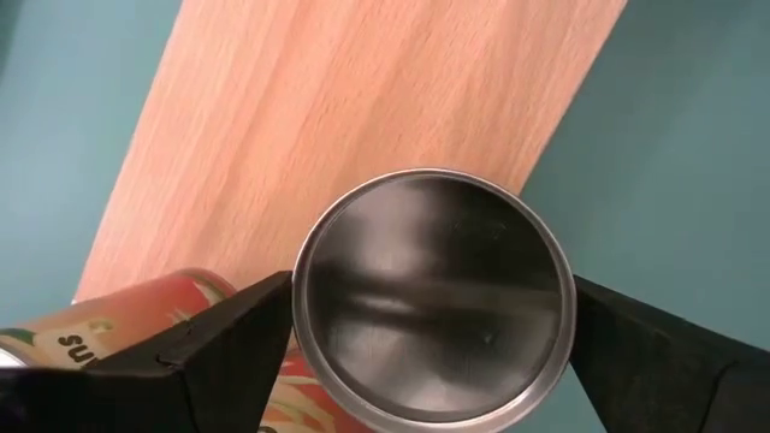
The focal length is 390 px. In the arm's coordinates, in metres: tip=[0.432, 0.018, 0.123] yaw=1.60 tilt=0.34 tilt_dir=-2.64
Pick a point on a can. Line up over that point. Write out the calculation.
Can: at (73, 337)
Going straight down, the gripper lands at: (424, 287)
Gap right in the picture ≈ -0.119 m
Gap up in the picture ≈ -0.021 m
Picture right, in the arm's axes = (cos(yaw), sin(yaw)) = (cos(1.60), sin(1.60)) = (-0.029, 1.000)
Picture up, in the arm's axes = (-sin(yaw), cos(yaw)) = (-1.000, -0.029)
Move = gap right × picture right + gap up × picture up = -0.119 × (-0.029, 1.000) + (-0.021) × (-1.000, -0.029) = (0.024, -0.118) m
New position = tip + move = (0.432, 0.018) + (0.024, -0.118) = (0.456, -0.100) m
Length of the move = √(0.024² + (-0.118)²) = 0.120 m
Already lined up (within 0.02 m)? 0.120 ≥ 0.02, so no
